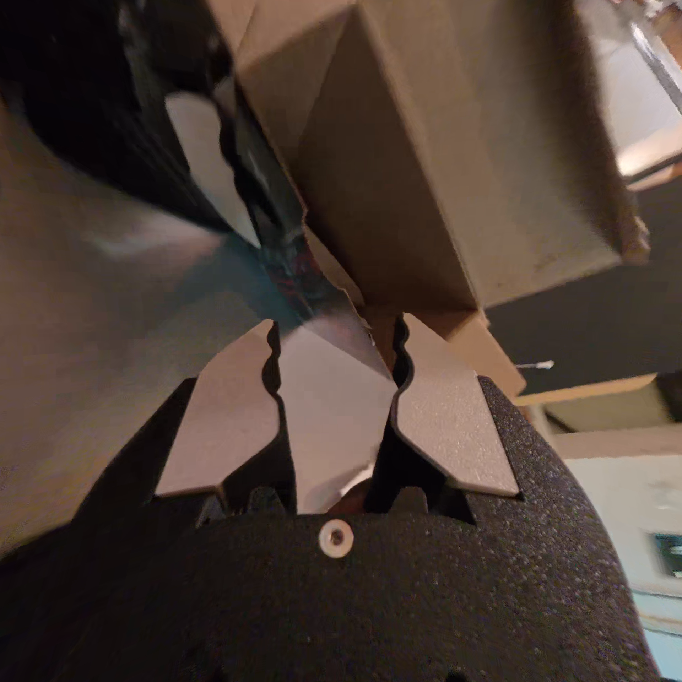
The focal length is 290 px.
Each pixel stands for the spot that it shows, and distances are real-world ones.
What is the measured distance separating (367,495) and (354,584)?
21.7 centimetres

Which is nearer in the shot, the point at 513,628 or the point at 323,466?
the point at 513,628

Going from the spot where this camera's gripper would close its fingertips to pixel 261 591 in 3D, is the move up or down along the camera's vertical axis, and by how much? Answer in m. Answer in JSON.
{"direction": "down", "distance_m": 0.048}

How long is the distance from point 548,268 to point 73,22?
1.198 feet

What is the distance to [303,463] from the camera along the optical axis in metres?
0.319

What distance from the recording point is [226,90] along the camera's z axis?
17.3cm

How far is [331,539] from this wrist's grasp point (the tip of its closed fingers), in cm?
10.3

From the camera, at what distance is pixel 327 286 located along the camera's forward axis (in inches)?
6.58

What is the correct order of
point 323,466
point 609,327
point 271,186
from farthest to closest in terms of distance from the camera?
1. point 609,327
2. point 323,466
3. point 271,186

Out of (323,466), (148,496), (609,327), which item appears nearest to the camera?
(148,496)

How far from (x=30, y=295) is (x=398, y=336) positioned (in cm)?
23.4

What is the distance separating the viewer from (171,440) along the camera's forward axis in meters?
0.071

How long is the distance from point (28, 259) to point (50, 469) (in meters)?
0.136

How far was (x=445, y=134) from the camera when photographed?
0.107 meters

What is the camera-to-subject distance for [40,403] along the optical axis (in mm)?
174

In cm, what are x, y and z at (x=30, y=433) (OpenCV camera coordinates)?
(-18.1, 5.4, 16.7)

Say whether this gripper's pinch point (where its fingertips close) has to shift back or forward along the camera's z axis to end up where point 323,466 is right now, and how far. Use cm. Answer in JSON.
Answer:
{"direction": "forward", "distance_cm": 19.7}

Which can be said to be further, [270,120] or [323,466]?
[323,466]

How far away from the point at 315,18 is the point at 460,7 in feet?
0.152

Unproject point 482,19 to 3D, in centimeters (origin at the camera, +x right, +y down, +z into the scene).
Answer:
(4.4, -10.1, 9.0)

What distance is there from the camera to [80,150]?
0.721 ft

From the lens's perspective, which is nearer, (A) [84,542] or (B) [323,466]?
(A) [84,542]

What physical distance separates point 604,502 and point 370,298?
16.196 feet

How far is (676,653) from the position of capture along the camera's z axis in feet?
9.950

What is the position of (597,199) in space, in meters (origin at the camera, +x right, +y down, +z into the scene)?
(0.091, -0.050, 0.101)

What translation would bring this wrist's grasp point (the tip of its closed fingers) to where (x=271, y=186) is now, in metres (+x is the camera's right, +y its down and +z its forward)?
(-0.039, -0.078, 0.018)

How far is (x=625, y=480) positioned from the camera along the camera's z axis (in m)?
3.357
